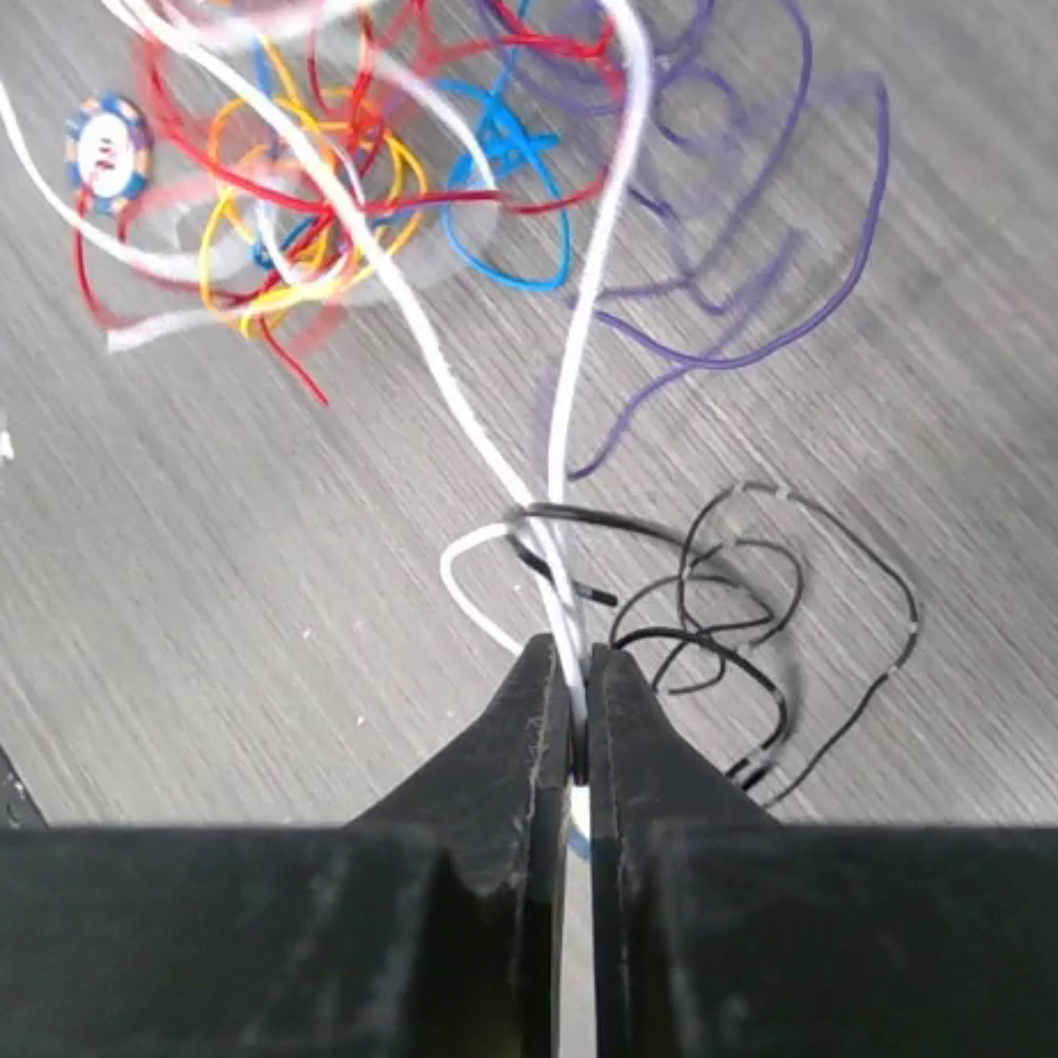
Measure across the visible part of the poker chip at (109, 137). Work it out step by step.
Real span: about 4.0 cm
Opposite edges: (109, 95), (109, 214)
Apparent span = 214 - 95 = 119 px
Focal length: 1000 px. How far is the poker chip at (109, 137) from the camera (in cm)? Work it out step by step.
Depth = focal length * real span / apparent span = 1000 * 4.0 / 119 = 33.6 cm
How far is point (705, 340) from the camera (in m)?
0.261
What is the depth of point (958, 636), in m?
0.241
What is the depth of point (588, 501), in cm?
28.1
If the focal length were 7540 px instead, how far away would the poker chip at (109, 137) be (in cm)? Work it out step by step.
Depth = focal length * real span / apparent span = 7540 * 4.0 / 119 = 253.4 cm
